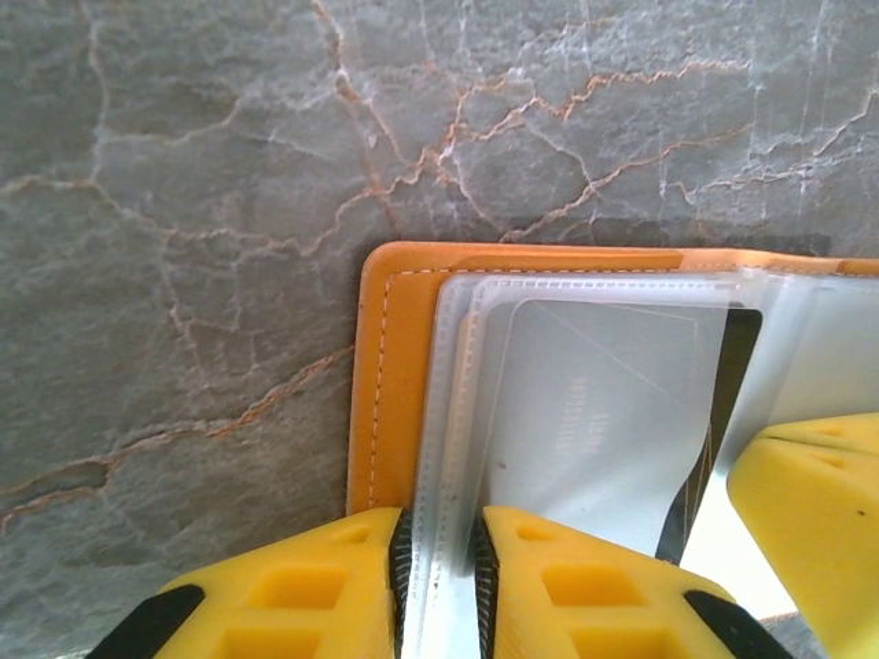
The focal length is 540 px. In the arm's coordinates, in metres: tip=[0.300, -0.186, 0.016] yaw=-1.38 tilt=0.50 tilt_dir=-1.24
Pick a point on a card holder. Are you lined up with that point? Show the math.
Card holder: pixel (390, 413)
Where the gripper would land: (436, 526)
Offset right in the picture ≈ -0.006 m
Offset up in the picture ≈ 0.023 m
Picture right, in the arm's axes = (cos(yaw), sin(yaw)) = (cos(-1.38), sin(-1.38)) = (0.190, -0.982)
Picture up, in the arm's axes = (-sin(yaw), cos(yaw)) = (0.982, 0.190)
Move = offset right * picture right + offset up * picture up = -0.006 * (0.190, -0.982) + 0.023 * (0.982, 0.190) = (0.021, 0.010) m
Goal = tip + move = (0.300, -0.186) + (0.021, 0.010) = (0.321, -0.176) m
Distance to move = sqrt(0.021^2 + 0.010^2) = 0.023 m
Lined up (within 0.02 m)? 0.023 >= 0.02, so no
